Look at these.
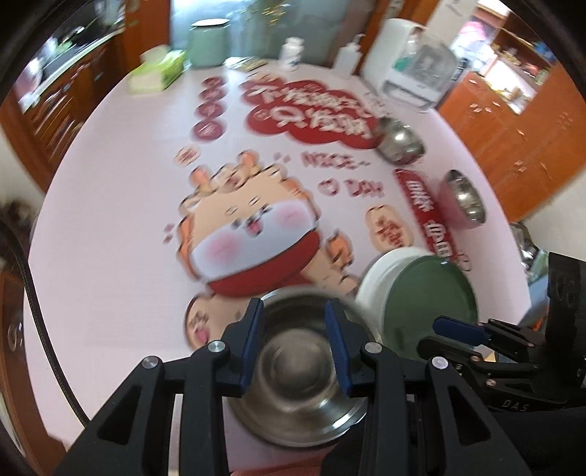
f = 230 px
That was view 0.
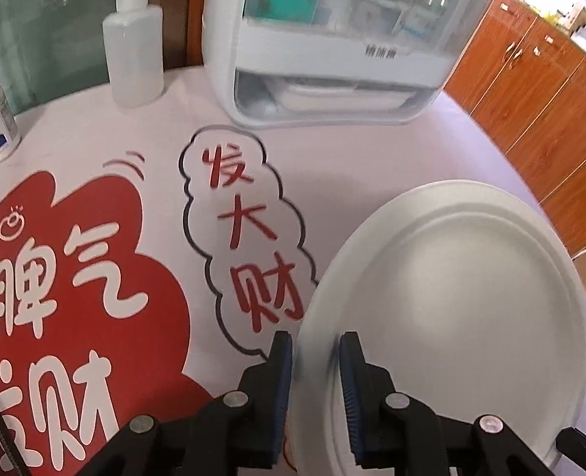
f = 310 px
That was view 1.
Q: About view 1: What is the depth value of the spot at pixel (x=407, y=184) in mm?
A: 290
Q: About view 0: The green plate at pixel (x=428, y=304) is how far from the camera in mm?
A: 236
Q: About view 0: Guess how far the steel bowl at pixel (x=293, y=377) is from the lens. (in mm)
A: 206
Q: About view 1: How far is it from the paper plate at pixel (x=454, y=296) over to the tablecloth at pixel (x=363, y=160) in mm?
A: 176
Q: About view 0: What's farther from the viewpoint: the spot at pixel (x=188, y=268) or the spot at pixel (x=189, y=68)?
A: spot at pixel (x=189, y=68)
